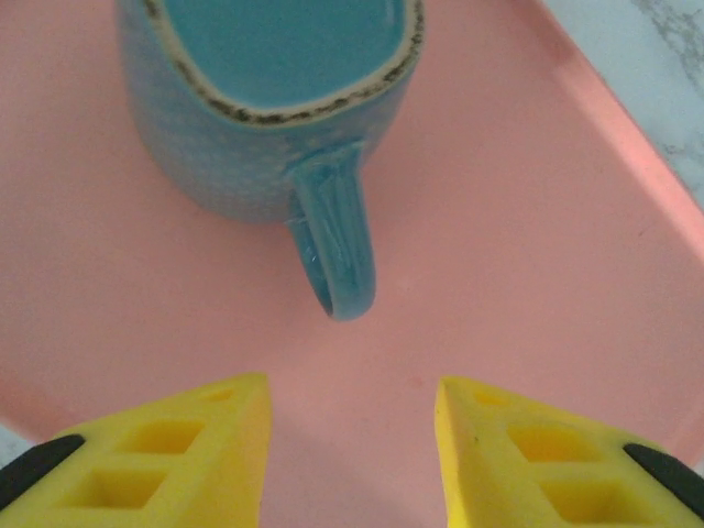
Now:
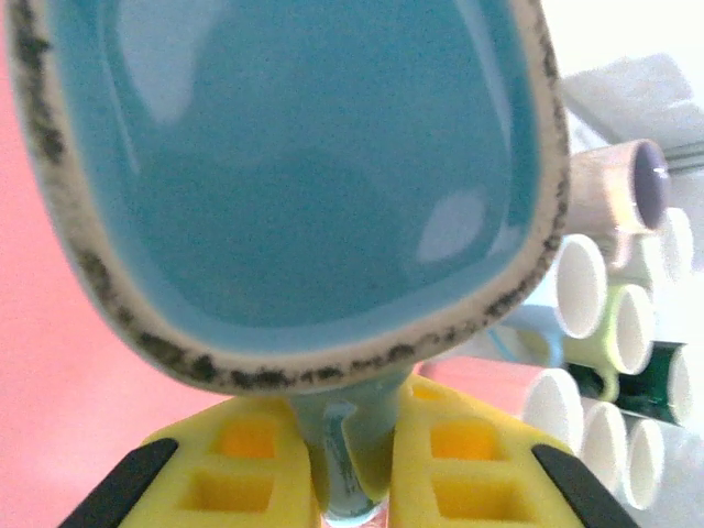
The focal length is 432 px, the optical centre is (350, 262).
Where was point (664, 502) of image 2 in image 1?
out of view
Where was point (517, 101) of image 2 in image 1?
out of view
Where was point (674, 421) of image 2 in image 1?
out of view
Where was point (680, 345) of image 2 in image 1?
out of view
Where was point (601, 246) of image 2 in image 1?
out of view
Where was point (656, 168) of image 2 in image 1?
out of view
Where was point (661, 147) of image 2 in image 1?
out of view
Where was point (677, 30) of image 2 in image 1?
out of view
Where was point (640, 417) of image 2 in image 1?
out of view
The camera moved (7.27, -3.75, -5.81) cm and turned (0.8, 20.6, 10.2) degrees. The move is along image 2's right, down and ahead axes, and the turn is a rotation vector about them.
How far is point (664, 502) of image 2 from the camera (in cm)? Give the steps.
Match in image 1: out of view, so can't triangulate
Depth ≈ 59.1 cm
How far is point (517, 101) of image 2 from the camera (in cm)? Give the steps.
Match in image 1: out of view, so can't triangulate
Depth ≈ 6.2 cm
